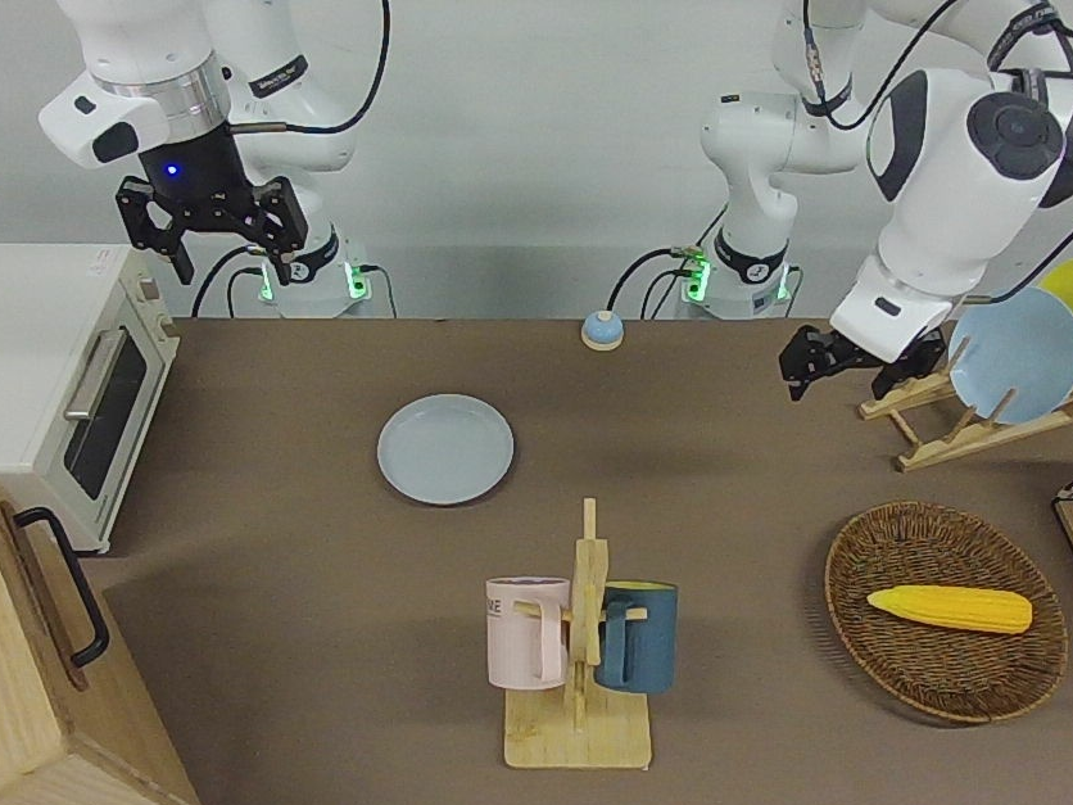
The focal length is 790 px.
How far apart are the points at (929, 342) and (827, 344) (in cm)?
10.2
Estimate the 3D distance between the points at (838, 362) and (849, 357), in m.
0.011
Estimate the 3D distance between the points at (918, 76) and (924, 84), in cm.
1.4
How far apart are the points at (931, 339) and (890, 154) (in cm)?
21.1
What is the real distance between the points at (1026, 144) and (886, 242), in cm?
12.6
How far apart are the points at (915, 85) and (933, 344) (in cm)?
24.9
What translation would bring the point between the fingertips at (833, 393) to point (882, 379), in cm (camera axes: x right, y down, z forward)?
4.6, -1.4, -1.7
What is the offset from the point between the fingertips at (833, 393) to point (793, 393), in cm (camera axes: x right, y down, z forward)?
-4.9, 0.1, -1.7
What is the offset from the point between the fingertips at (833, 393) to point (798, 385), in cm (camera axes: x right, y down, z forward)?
-4.8, -0.5, -3.0
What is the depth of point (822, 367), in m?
0.794
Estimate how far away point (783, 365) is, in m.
0.810
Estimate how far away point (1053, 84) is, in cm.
62.4
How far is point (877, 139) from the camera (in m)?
0.668
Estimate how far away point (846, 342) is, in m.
0.759
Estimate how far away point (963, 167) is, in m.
0.562
